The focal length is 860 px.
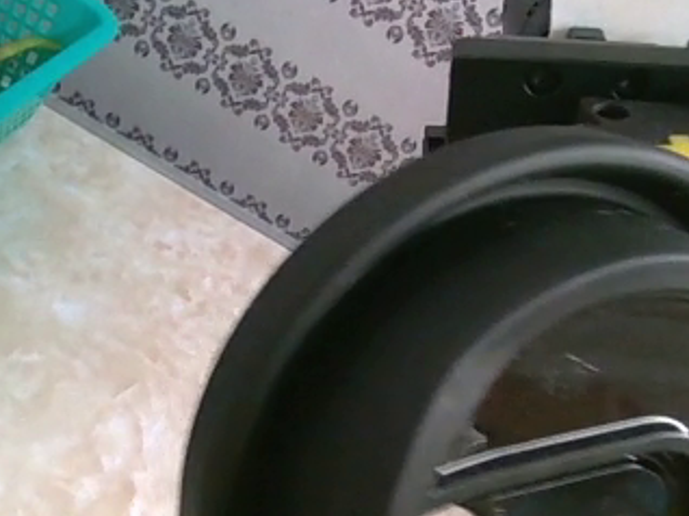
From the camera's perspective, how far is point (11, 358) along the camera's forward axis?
51.9 centimetres

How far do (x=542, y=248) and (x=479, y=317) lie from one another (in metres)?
0.011

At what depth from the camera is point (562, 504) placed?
0.102 meters

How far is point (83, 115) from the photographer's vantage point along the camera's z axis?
77.9 centimetres

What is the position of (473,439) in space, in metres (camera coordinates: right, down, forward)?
(0.014, 0.019, 0.090)

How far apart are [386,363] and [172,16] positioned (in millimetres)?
701

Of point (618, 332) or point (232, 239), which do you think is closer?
point (618, 332)

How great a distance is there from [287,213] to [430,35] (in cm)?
21.7

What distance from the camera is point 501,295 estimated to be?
0.266 feet

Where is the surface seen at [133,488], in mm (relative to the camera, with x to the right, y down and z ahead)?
(-122, 134, 492)

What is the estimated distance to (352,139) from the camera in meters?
0.755

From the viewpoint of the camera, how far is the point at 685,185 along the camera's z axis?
3.75 inches

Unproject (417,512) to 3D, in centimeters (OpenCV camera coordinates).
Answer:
(0.7, 2.4, 7.8)

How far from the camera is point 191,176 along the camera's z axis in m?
0.811

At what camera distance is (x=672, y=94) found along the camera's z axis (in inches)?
6.15

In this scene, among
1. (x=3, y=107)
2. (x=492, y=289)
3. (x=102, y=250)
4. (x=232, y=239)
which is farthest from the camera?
(x=232, y=239)

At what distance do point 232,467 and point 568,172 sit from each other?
47 mm

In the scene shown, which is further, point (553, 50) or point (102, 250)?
point (102, 250)

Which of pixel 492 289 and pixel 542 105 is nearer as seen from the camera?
pixel 492 289

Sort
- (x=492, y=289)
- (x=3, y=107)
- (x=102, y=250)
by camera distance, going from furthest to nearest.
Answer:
(x=102, y=250)
(x=3, y=107)
(x=492, y=289)

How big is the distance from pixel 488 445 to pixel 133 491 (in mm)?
437

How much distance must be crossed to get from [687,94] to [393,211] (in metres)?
0.095

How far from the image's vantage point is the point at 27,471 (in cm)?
46.9
